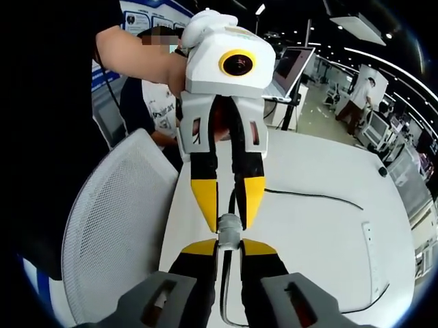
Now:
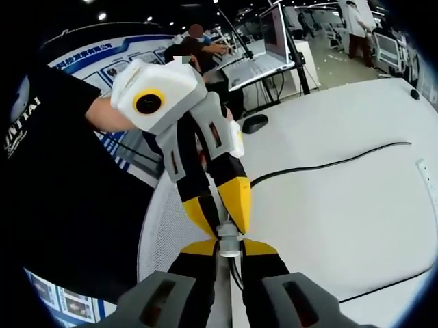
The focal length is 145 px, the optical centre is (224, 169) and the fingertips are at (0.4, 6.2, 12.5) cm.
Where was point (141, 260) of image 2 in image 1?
[72, 221]
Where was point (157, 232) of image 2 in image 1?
[97, 196]
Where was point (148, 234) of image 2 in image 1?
[88, 195]
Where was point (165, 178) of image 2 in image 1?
[128, 144]
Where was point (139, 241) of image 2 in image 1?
[75, 199]
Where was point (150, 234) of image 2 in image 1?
[89, 196]
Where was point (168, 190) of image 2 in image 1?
[125, 157]
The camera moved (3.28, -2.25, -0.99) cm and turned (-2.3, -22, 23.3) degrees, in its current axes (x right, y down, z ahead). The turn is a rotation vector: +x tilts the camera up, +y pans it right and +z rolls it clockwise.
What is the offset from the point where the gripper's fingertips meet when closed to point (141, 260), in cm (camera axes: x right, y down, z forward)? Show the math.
Match in image 1: (72, 221)
Lens distortion: too large to triangulate
Estimated depth: about 21.2 cm
Right of the camera: about -16.5 cm
Down from the camera: about 17.9 cm
From the fingertips = (right, down, depth) - fingertips = (-16.5, 17.9, 21.2) - (0.4, 6.2, 12.5) = (-16.9, 11.7, 8.7) cm
Would the fingertips close on that exact spot? no
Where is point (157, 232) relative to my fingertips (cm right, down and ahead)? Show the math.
Match in image 1: (97, 196)
Lens distortion: too large to triangulate
Estimated depth: about 26.8 cm
Right of the camera: about -14.3 cm
Down from the camera: about 13.5 cm
From the fingertips = (right, down, depth) - fingertips = (-14.3, 13.5, 26.8) - (0.4, 6.2, 12.5) = (-14.7, 7.3, 14.3) cm
Would the fingertips close on that exact spot? no
